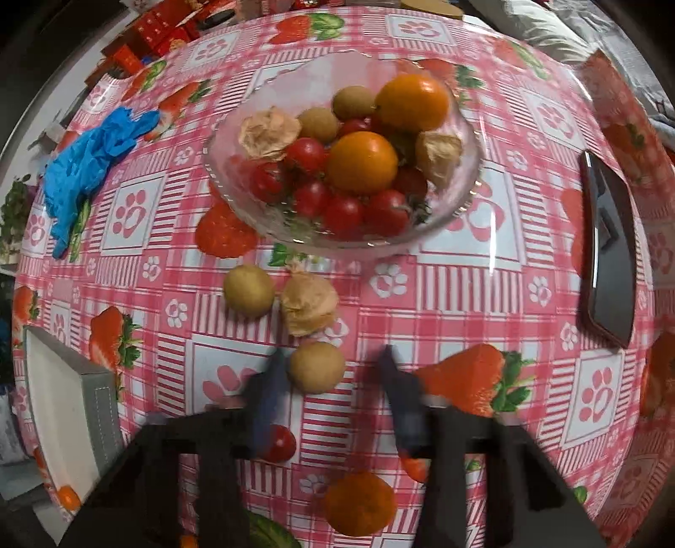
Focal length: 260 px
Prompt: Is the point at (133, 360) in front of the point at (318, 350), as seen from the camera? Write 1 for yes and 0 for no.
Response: 0

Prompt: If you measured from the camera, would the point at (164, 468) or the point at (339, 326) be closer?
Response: point at (164, 468)

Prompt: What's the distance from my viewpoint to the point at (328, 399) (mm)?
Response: 125

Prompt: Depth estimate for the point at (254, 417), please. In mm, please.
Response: 69

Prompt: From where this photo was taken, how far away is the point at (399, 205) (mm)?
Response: 113

